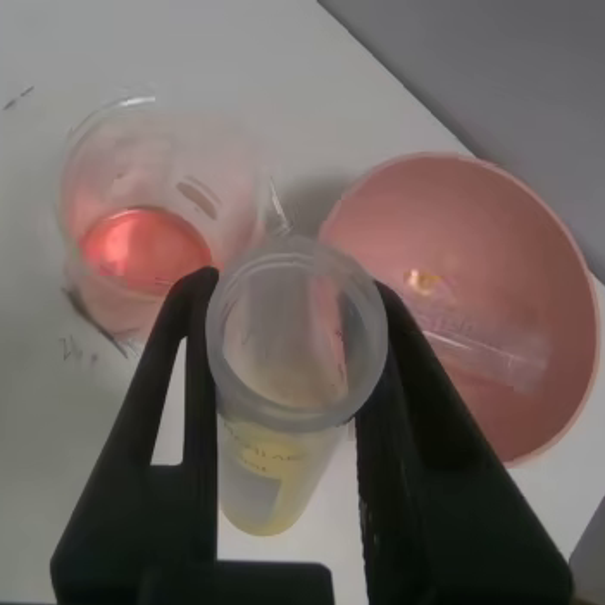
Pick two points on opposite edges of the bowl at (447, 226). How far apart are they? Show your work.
Real size ≈ 14.4 cm
Opposite edges: (386, 162), (582, 403)
Size in the image = √((582 - 386)² + (403 - 162)²) = 311 px
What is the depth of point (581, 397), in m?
0.256
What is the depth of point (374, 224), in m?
0.300
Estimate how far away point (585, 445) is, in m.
0.343
